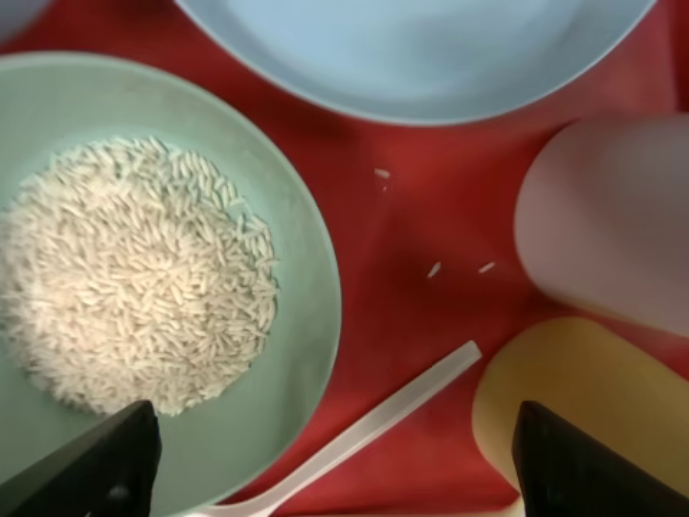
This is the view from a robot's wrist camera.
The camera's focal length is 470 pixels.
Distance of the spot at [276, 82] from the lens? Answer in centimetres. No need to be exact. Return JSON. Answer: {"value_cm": 14}
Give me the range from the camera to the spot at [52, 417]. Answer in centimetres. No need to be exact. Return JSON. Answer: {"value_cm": 14}
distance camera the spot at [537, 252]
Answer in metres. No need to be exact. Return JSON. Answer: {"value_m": 0.17}
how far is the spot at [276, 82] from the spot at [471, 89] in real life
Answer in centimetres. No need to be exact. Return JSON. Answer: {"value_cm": 7}
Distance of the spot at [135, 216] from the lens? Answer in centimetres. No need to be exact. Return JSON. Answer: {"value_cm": 14}
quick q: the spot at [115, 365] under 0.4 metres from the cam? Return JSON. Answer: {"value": true}
